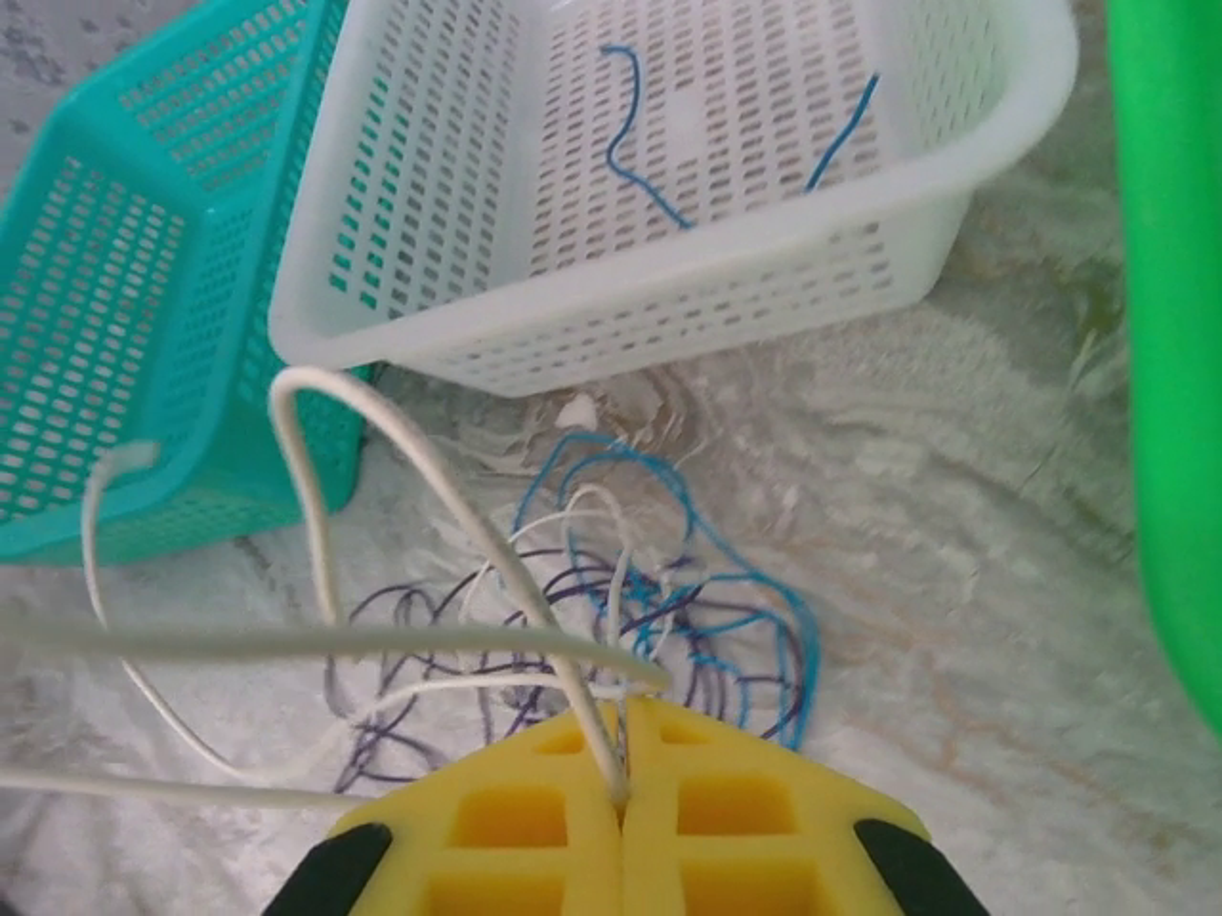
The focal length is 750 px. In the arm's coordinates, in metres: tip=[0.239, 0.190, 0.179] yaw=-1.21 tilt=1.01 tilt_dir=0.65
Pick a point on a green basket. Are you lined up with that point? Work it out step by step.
Green basket: at (1169, 39)
Spot straight below the gripper: (854, 812)
Gap right in the image ≈ 0.115 m
Gap up in the image ≈ 0.151 m
Image right, in the arm's axes = (cos(yaw), sin(yaw)) = (cos(-1.21), sin(-1.21)) = (0.353, -0.936)
Image up, in the arm's axes = (-sin(yaw), cos(yaw)) = (0.936, 0.353)
Move = gap right × image right + gap up × image up = 0.115 × (0.353, -0.936) + 0.151 × (0.936, 0.353) = (0.182, -0.054) m
Goal = tip + move = (0.239, 0.190) + (0.182, -0.054) = (0.421, 0.136) m
Length of the move = √(0.182² + (-0.054)²) = 0.190 m
Lined up (within 0.02 m)? 0.190 ≥ 0.02, so no
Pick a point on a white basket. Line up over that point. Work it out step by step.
White basket: at (468, 247)
Spot straight below the gripper: (854, 812)
Gap right in the image ≈ -0.132 m
Gap up in the image ≈ 0.251 m
Image right, in the arm's axes = (cos(yaw), sin(yaw)) = (cos(-1.21), sin(-1.21)) = (0.353, -0.936)
Image up, in the arm's axes = (-sin(yaw), cos(yaw)) = (0.936, 0.353)
Move = gap right × image right + gap up × image up = -0.132 × (0.353, -0.936) + 0.251 × (0.936, 0.353) = (0.188, 0.212) m
Goal = tip + move = (0.239, 0.190) + (0.188, 0.212) = (0.427, 0.402) m
Length of the move = √(0.188² + 0.212²) = 0.283 m
Lined up to begin with (within 0.02 m)? 0.283 ≥ 0.02, so no
